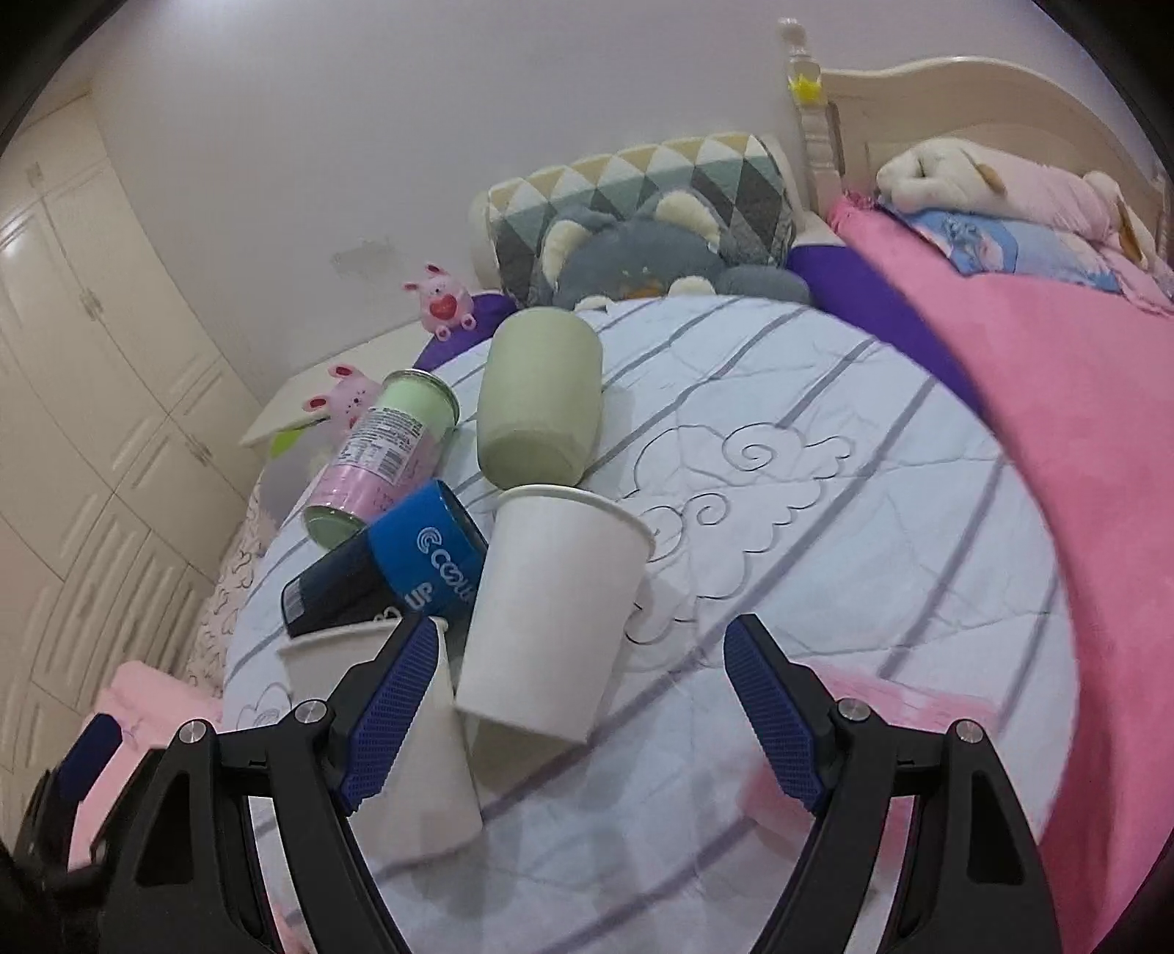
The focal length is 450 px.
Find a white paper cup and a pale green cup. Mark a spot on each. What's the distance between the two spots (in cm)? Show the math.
White paper cup: at (569, 555), depth ≈ 15.8 cm
Pale green cup: at (540, 405), depth ≈ 22.8 cm
Difference in the image plane ≈ 7.0 cm
Depth difference = 22.8 - 15.8 = 7.0 cm
Total distance = sqrt(difference in the image plane^2 + depth difference^2) = sqrt(7.0^2 + 7.0^2) = 9.9 cm
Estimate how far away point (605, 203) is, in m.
0.784
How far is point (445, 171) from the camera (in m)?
0.885
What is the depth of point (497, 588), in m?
0.159
